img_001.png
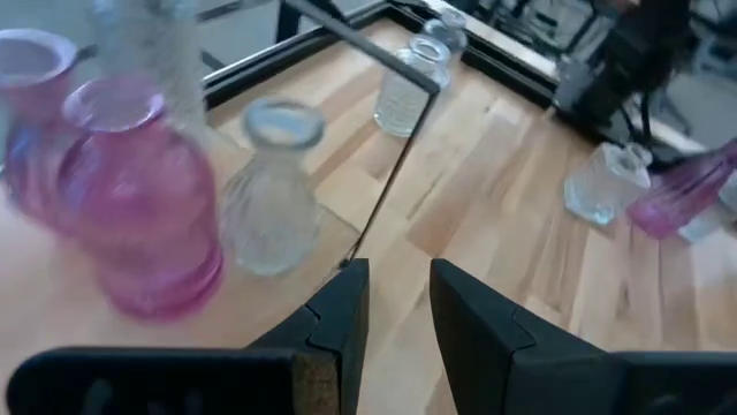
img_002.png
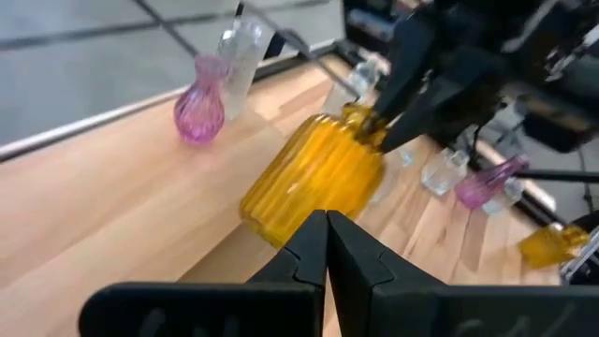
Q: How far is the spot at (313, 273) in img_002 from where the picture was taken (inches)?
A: 2.4 inches
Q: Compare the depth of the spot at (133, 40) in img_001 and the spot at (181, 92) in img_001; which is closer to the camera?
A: the spot at (133, 40) in img_001
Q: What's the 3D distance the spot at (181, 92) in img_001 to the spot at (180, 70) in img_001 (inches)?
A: 0.6 inches
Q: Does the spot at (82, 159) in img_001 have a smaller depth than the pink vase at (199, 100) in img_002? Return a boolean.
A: true
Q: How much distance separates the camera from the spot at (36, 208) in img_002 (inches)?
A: 10.8 inches
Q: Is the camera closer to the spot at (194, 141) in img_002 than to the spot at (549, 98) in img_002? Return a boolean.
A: false
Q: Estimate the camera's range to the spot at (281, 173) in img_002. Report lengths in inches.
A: 7.2 inches
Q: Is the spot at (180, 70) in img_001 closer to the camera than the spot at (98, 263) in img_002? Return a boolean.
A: true
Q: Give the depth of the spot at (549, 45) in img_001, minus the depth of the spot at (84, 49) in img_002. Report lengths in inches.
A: 38.4 inches
